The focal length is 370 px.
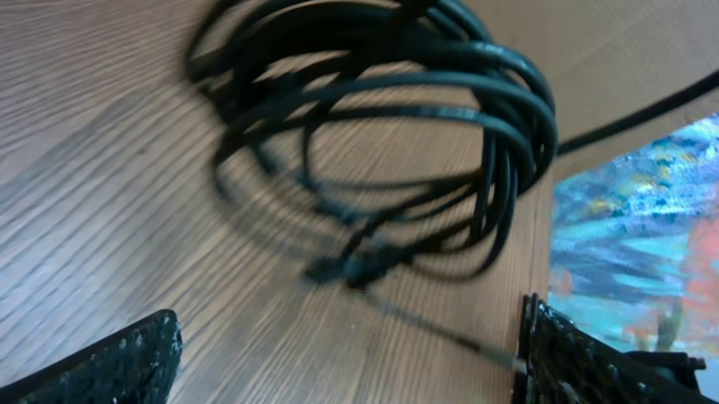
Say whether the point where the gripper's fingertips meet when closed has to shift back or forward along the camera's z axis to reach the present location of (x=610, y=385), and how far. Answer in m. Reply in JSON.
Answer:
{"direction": "back", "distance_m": 0.029}

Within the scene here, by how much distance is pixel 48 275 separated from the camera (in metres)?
0.207

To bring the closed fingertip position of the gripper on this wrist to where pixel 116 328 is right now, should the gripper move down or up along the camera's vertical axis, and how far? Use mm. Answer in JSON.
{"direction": "down", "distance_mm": 42}

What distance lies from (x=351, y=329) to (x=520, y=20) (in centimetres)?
64.3

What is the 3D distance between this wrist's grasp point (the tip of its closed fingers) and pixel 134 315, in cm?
19.4

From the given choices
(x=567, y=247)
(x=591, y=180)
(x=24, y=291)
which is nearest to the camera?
(x=24, y=291)

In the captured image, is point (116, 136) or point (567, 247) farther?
point (567, 247)

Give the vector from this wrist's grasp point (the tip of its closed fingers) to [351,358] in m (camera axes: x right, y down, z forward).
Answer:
(-0.007, 0.098, 0.213)

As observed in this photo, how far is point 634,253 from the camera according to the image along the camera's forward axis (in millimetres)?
885

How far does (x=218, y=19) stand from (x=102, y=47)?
122 mm

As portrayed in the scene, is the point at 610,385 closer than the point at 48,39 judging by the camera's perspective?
Yes

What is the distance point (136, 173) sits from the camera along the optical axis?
10.16 inches

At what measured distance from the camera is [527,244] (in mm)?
592

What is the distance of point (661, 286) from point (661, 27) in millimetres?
645

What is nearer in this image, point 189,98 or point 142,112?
point 142,112

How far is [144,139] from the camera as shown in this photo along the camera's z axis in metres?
0.271

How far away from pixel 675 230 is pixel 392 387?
0.833 metres

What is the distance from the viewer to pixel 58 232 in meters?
0.217

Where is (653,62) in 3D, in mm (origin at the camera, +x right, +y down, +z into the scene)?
(508, -244, 627)

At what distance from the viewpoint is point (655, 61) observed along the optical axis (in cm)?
62.5

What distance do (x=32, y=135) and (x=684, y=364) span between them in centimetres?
51.7

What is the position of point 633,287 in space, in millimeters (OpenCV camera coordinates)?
(713, 224, 947)

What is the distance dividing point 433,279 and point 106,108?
1.127 ft

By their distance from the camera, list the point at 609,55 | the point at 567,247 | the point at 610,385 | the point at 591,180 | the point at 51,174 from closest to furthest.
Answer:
the point at 610,385, the point at 51,174, the point at 609,55, the point at 591,180, the point at 567,247

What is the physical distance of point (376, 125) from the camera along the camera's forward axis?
46.2 centimetres

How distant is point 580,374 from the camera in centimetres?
7.5

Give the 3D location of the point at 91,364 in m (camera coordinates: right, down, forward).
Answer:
(-0.049, 0.029, 0.065)
